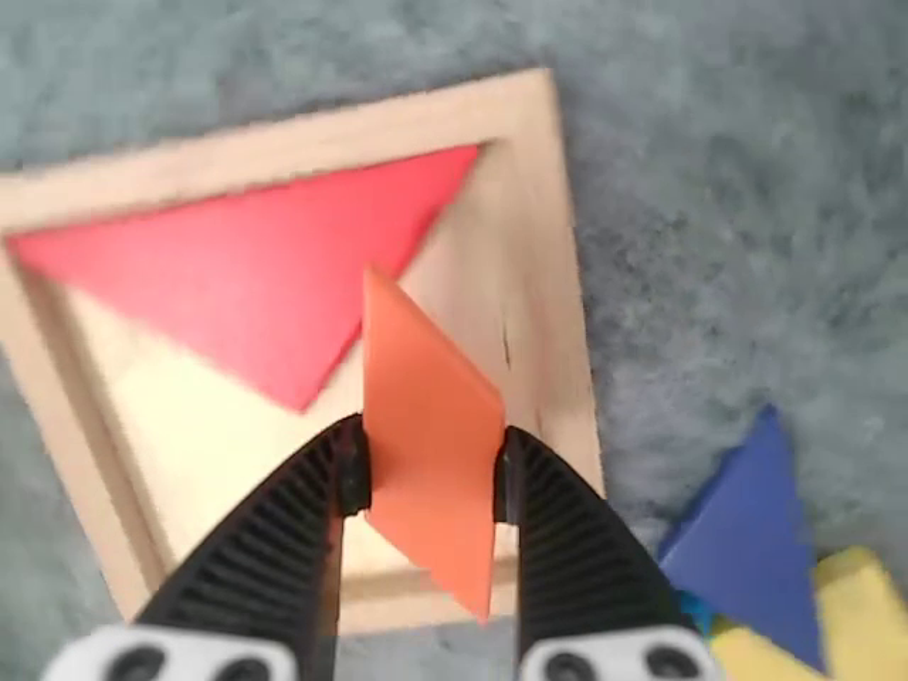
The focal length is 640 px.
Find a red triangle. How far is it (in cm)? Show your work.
Pixel: (250, 277)
Edge pixels: (243, 193), (285, 405)
Size in the image = √((285 - 243)² + (405 - 193)²) = 216 px
True size ≈ 4.4 cm
Distance from the camera = focal length · true size / size in the image = 640 · 4.4 / 216 = 13.0 cm
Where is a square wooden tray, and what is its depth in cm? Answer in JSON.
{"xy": [156, 440], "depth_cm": 15.2}
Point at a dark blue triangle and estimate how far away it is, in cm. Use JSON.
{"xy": [739, 552], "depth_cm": 14.7}
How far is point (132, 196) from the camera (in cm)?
12.5
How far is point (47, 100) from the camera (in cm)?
13.0
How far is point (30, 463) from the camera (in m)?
0.164
